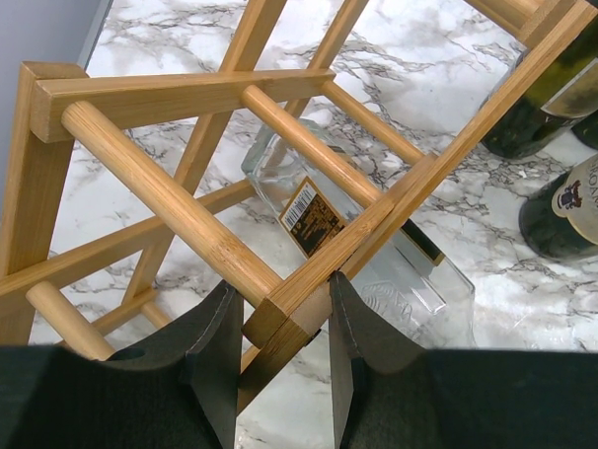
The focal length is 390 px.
How far does the wine rack at x=174, y=203 lie from the point of view of this shot?
13 centimetres
Please report the distance between the lens and pixel x=281, y=280.
13 centimetres
Give an estimate of the distance between the wine rack at x=174, y=203 and pixel x=517, y=263.
34 centimetres
